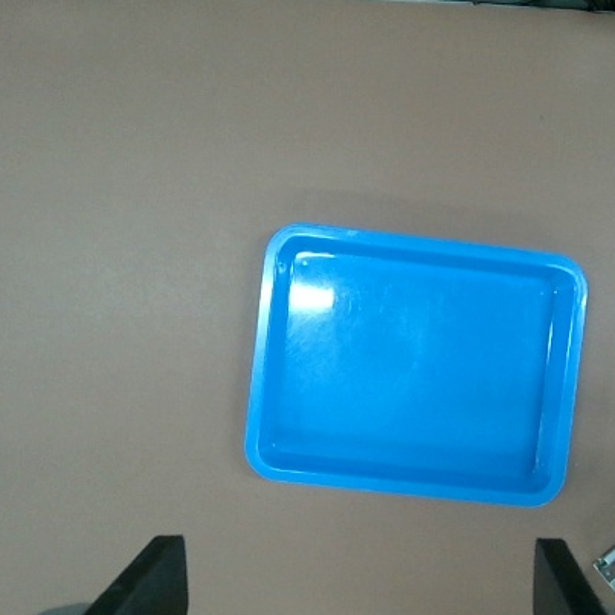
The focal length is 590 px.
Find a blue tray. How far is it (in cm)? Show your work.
Pixel: (417, 357)
Edge pixels: (256, 348), (576, 384)
Size in pixels = sqrt((576 - 256)**2 + (384 - 348)**2) = 322 px
Actual size ~ 33.3 cm
Depth = focal length * actual size / size in pixels = 590 * 33.3 / 322 = 61.0 cm
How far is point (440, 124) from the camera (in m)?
0.634
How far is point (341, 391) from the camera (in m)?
0.634
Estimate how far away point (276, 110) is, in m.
0.626
